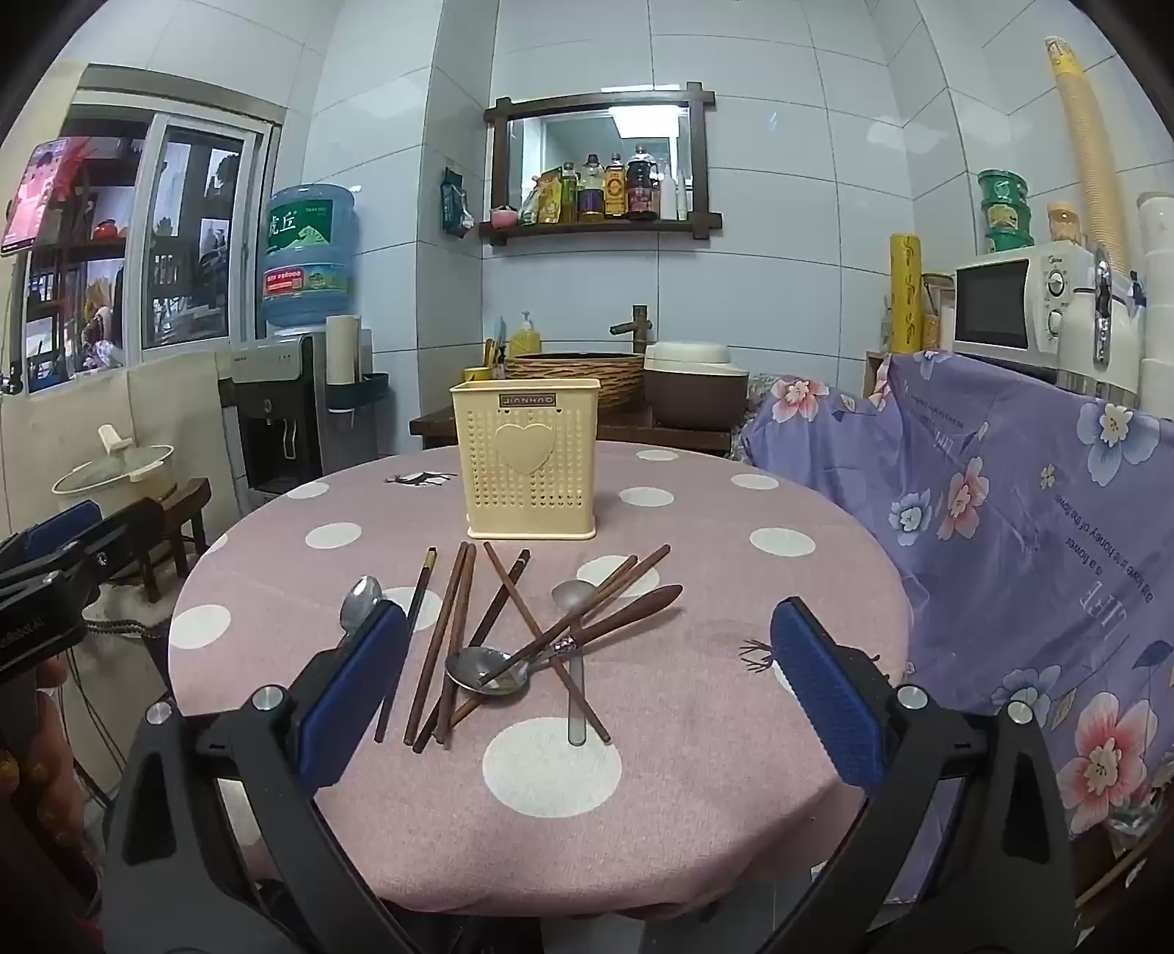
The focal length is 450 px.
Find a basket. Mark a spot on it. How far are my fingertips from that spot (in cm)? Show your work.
Where the fingertips would meet: at (592, 598), depth ~ 12.9 cm
Basket: at (523, 435), depth ~ 42.2 cm
Forward = object depth - fingertip depth = 42.2 - 12.9 = 29.3 cm
Right of the fingertips ~ -6.2 cm
Down from the fingertips ~ -7.2 cm
Total distance = sqrt(forward**2 + right**2 + down**2) = sqrt(29.3**2 + (-6.2)**2 + (-7.2)**2) = 30.8 cm
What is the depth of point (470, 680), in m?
0.231
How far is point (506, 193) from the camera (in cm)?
129.7
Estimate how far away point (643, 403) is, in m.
1.188
